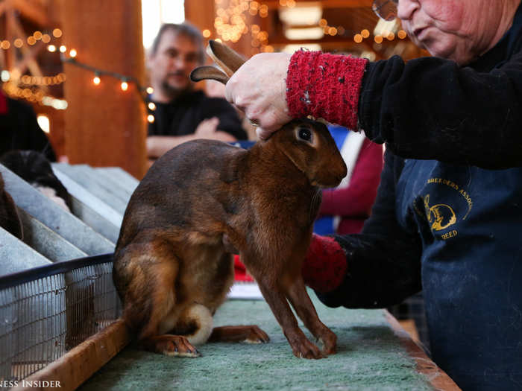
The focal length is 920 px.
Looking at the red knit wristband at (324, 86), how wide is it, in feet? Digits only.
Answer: 0.3
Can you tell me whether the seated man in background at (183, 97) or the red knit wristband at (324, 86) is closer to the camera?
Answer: red knit wristband
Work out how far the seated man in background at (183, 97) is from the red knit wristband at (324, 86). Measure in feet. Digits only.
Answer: 6.0
